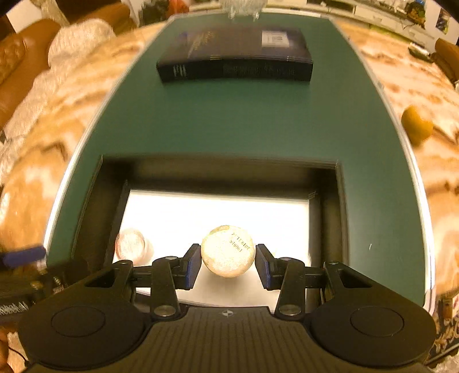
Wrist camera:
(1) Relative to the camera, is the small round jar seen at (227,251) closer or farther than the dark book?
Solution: closer
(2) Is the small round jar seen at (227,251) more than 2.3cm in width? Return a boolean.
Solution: True
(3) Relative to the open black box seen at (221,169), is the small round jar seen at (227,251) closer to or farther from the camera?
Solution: closer
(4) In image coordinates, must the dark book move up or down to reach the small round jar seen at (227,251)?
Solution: down
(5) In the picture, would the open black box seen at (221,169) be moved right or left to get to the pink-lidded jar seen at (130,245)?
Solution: left
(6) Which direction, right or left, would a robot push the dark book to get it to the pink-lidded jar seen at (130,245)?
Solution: left
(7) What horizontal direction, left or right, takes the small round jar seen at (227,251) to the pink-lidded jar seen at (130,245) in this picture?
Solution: left
